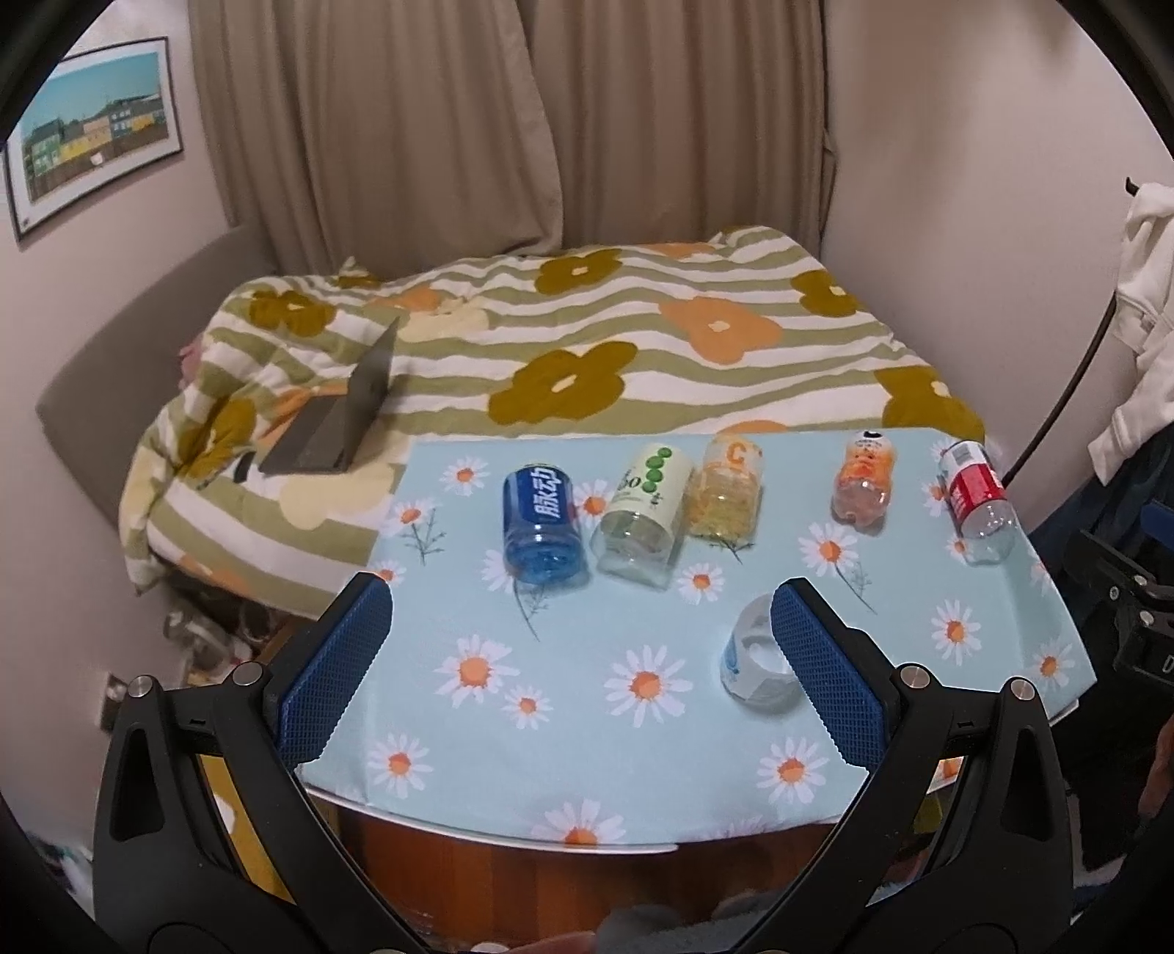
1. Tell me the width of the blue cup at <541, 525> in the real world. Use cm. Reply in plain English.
A gripper closing on the blue cup at <541, 525> needs an opening of about 6.0 centimeters.
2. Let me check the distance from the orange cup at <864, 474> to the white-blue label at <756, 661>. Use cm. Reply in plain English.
The straight-line distance between the orange cup at <864, 474> and the white-blue label at <756, 661> is 21.5 centimeters.
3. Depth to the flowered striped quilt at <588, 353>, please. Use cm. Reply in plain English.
The depth of the flowered striped quilt at <588, 353> is 93.8 centimeters.
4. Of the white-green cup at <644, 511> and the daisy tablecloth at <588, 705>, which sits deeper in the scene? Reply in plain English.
Seen from the camera, of the white-green cup at <644, 511> and the daisy tablecloth at <588, 705> the further one is the white-green cup.
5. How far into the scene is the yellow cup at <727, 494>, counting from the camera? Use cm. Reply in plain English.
In camera coordinates, the yellow cup at <727, 494> has a depth of 36.3 centimeters.
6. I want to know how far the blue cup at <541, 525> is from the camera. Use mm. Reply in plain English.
The estimated depth of the blue cup at <541, 525> from the camera is 348 millimeters.
